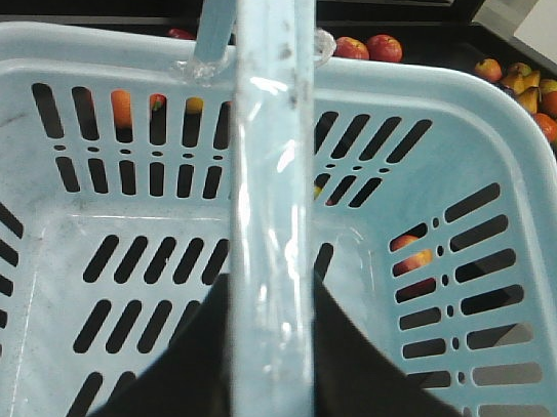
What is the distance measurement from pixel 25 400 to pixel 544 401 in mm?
251

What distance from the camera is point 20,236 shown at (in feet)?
0.956

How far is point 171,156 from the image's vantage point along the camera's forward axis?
278mm

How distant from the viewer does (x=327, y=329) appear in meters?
0.090

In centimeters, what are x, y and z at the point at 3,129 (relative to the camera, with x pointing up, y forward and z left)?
(3.6, 23.1, 12.7)

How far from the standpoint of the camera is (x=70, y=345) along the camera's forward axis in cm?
29.2

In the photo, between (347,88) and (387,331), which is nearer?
(347,88)

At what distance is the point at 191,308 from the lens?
12.51 inches

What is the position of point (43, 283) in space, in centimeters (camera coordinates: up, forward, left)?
(-4.4, 29.8, 13.7)

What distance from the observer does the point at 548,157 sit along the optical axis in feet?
0.747

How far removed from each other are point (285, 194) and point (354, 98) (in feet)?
0.529

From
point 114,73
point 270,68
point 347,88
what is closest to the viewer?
point 270,68

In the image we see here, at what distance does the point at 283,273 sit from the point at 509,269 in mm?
195

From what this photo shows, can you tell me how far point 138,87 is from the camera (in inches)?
8.65

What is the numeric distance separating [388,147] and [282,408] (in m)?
0.224

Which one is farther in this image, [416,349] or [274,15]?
[416,349]

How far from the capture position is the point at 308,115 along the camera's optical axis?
0.306 feet

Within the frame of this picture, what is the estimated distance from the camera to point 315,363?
0.080 meters

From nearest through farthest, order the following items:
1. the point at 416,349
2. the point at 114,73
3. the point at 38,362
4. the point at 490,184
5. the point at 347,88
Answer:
the point at 114,73 < the point at 347,88 < the point at 490,184 < the point at 38,362 < the point at 416,349

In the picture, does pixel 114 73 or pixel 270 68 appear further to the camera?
pixel 114 73

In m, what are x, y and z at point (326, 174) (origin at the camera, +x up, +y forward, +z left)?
(0.021, 0.313, -0.030)

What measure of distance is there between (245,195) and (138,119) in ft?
0.566

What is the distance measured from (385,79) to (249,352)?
0.183 metres
